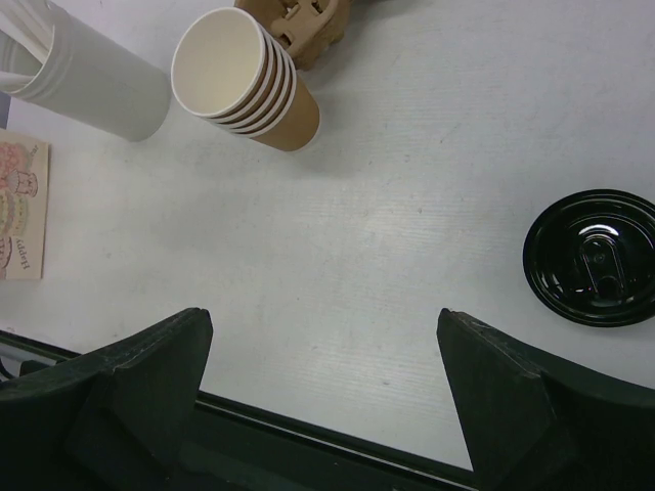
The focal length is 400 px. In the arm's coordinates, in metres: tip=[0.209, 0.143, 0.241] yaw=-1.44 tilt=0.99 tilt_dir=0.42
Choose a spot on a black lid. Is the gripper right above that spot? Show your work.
Black lid: pixel (590, 246)
Going straight down, the gripper lands at: (425, 279)
Offset right in the picture ~ 0.122 m
Offset up in the picture ~ 0.026 m
Picture right, in the arm's axes = (cos(yaw), sin(yaw)) = (cos(-1.44), sin(-1.44)) = (0.130, -0.991)
Picture up, in the arm's axes = (-sin(yaw), cos(yaw)) = (0.991, 0.130)
Move = offset right * picture right + offset up * picture up = 0.122 * (0.130, -0.991) + 0.026 * (0.991, 0.130) = (0.042, -0.118) m
Goal = tip + move = (0.209, 0.143) + (0.042, -0.118) = (0.251, 0.025) m
Length of the move = sqrt(0.042**2 + (-0.118)**2) = 0.125 m
Lined up (within 0.02 m)? 0.125 >= 0.02, so no
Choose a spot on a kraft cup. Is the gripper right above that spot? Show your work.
Kraft cup: pixel (217, 71)
Going straight down, the gripper lands at: (425, 279)
Offset right in the picture ~ -0.157 m
Offset up in the picture ~ 0.179 m
Picture right, in the arm's axes = (cos(yaw), sin(yaw)) = (cos(-1.44), sin(-1.44)) = (0.130, -0.991)
Picture up, in the arm's axes = (-sin(yaw), cos(yaw)) = (0.991, 0.130)
Move = offset right * picture right + offset up * picture up = -0.157 * (0.130, -0.991) + 0.179 * (0.991, 0.130) = (0.157, 0.179) m
Goal = tip + move = (0.209, 0.143) + (0.157, 0.179) = (0.366, 0.322) m
Length of the move = sqrt(0.157**2 + 0.179**2) = 0.238 m
Lined up (within 0.02 m)? 0.238 >= 0.02, so no
